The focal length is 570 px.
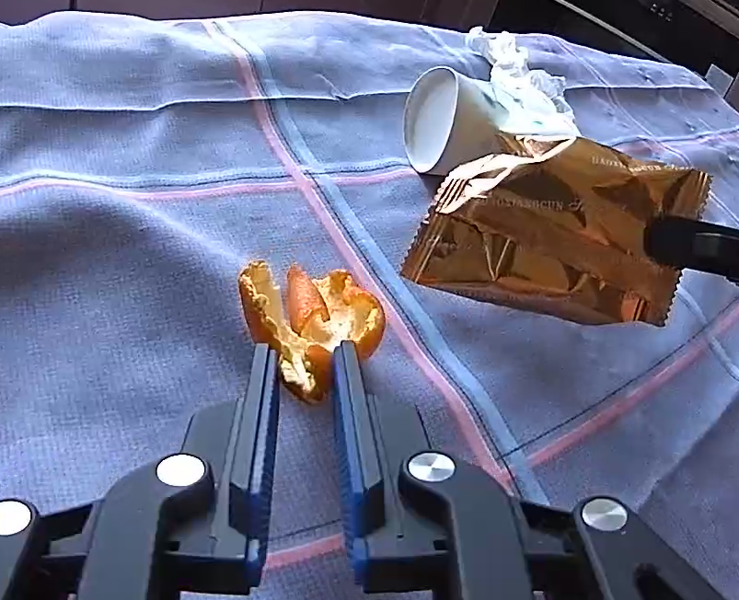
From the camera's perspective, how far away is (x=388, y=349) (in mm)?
195

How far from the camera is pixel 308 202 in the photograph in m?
0.235

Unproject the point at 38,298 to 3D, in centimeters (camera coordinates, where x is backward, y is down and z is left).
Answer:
(-15.7, 0.2, 10.3)

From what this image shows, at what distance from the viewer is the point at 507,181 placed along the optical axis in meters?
0.194

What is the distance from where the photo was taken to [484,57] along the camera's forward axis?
1.289 feet

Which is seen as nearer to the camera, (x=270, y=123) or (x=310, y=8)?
(x=270, y=123)

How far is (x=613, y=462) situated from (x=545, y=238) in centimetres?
8.9

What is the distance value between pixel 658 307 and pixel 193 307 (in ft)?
0.573

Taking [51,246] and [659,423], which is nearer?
[51,246]

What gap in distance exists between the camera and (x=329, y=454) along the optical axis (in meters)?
0.162

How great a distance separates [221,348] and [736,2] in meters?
1.921

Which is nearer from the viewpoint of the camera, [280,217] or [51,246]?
[51,246]

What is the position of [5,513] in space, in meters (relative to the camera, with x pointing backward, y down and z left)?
(-0.073, 0.037, 0.056)

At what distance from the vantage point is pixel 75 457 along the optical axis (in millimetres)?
133

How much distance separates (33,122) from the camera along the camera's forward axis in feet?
0.650

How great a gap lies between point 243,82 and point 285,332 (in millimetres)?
170

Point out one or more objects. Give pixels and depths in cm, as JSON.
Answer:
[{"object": "tabletop", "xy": [20, 211], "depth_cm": 16.7}, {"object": "orange peel", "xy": [310, 317], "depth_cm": 16.1}]

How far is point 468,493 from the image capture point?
82 millimetres
